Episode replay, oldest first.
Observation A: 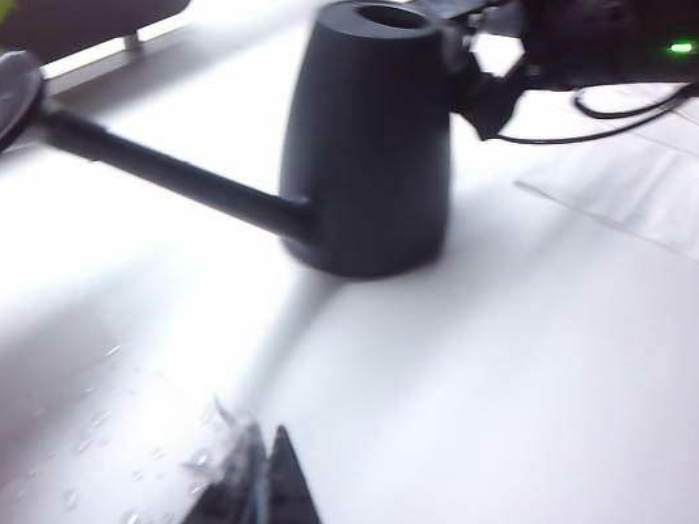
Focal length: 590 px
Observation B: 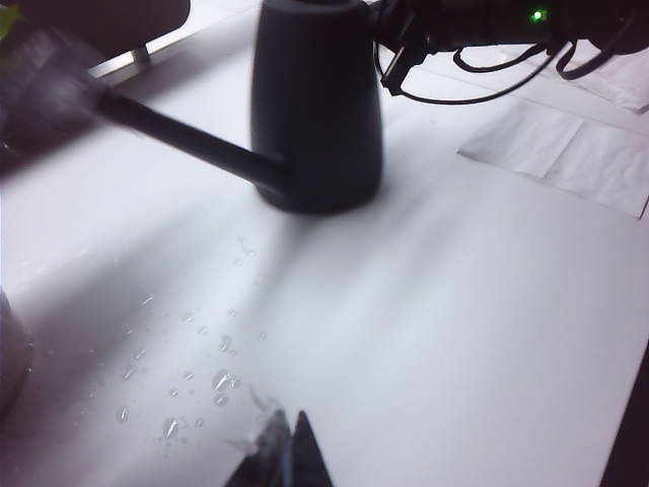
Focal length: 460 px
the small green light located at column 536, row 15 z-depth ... 0.346 meters.
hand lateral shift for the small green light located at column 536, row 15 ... Right by 0.159 meters.
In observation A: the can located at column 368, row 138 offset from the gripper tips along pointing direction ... 0.293 meters.
